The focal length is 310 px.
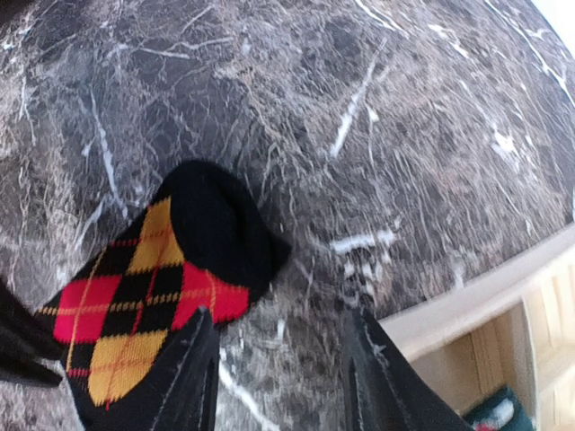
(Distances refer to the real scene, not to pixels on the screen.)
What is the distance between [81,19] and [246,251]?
26.4 cm

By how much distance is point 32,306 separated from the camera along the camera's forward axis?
0.15 meters

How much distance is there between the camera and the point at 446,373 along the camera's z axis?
0.486 ft

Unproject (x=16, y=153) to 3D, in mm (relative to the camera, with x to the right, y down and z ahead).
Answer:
(-198, -48, 171)

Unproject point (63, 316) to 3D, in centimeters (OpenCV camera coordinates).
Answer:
(-11.9, 5.5, 13.5)

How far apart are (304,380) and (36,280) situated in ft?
0.58

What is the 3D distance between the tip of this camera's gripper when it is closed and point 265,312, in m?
0.08

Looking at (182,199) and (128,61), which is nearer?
(182,199)

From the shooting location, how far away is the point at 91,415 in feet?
0.40

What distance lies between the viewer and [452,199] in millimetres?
175

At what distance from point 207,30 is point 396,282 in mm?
215

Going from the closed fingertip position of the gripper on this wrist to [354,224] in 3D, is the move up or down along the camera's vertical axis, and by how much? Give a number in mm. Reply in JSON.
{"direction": "up", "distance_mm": 25}

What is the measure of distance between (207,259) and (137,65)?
0.16m

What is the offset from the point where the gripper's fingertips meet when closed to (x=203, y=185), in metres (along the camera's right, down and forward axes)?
(-0.036, -0.044, 0.058)

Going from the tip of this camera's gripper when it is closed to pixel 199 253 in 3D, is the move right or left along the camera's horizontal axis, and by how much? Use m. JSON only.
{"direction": "left", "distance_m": 0.036}

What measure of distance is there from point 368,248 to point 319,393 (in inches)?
3.37

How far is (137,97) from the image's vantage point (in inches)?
7.18

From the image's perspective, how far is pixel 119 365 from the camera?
0.413ft

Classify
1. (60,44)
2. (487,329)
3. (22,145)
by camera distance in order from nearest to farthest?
1. (487,329)
2. (22,145)
3. (60,44)

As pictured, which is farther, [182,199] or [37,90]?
[37,90]

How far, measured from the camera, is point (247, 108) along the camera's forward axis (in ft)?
0.60

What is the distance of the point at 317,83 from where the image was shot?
189 millimetres

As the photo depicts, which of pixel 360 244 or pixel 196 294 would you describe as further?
pixel 360 244

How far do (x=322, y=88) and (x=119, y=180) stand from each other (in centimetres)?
14.1

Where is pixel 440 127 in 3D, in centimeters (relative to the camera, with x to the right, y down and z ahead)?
(11.2, -6.1, 18.6)

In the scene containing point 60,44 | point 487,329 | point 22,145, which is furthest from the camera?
point 60,44

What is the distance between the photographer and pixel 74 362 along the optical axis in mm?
129
